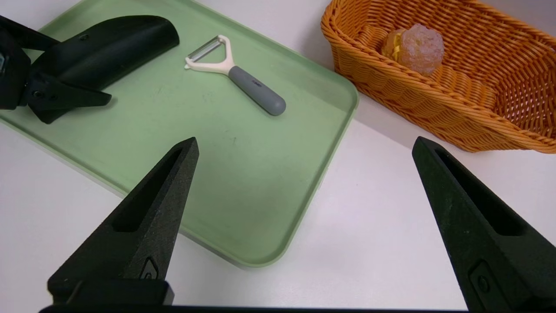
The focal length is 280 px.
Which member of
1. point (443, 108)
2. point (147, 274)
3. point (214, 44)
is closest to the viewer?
point (147, 274)

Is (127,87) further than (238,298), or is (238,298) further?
(127,87)

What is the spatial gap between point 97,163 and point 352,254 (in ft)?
0.920

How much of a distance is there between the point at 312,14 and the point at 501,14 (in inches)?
9.94

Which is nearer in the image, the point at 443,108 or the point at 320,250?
the point at 320,250

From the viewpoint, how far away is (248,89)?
0.341 meters

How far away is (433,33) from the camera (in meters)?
0.351

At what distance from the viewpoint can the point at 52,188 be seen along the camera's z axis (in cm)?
27.6

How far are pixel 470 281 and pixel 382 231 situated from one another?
0.239 m

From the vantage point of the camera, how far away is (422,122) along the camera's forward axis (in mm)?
368

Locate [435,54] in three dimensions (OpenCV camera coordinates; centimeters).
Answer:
(19.2, -12.9, 34.8)

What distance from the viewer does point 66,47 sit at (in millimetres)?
306

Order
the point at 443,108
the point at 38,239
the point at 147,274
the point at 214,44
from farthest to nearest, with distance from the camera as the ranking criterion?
1. the point at 214,44
2. the point at 443,108
3. the point at 38,239
4. the point at 147,274

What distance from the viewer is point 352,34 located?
0.405 meters

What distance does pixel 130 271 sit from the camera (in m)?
0.063

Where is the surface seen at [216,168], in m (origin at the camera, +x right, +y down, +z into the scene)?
(-0.069, 0.011, 0.307)

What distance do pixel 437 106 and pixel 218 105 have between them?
0.255 meters

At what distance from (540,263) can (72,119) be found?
0.383m

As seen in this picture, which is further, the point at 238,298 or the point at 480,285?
the point at 238,298

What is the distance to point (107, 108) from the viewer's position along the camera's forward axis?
0.318 meters

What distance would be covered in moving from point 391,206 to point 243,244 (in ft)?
0.566

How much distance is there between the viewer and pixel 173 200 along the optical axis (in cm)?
9.2

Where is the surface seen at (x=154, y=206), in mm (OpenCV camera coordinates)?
(-36, 14, 81)
